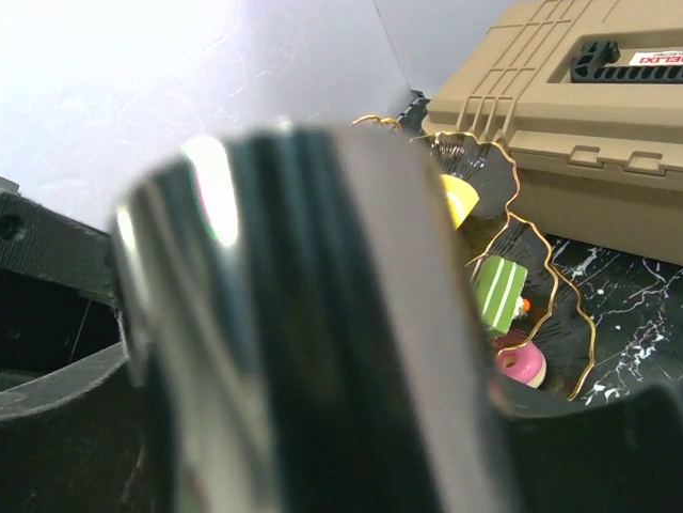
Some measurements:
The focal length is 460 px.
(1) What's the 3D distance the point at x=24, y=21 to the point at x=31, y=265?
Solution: I'd say 60.0 centimeters.
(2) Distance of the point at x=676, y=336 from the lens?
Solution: Somewhere near 48.7 centimeters.
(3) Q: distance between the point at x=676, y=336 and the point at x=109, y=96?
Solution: I get 75.9 centimeters.
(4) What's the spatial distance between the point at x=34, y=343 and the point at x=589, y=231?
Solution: Roughly 57.4 centimeters in a straight line.
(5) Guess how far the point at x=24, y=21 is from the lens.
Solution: It's about 55.6 centimeters away.
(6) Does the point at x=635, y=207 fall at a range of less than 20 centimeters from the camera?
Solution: no
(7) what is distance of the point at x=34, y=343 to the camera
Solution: It's 14.8 centimeters away.
